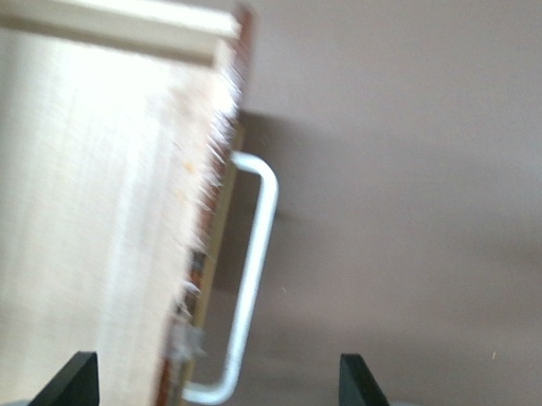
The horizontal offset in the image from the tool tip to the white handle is 1.1 cm to the left.
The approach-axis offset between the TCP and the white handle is 11.7 cm.
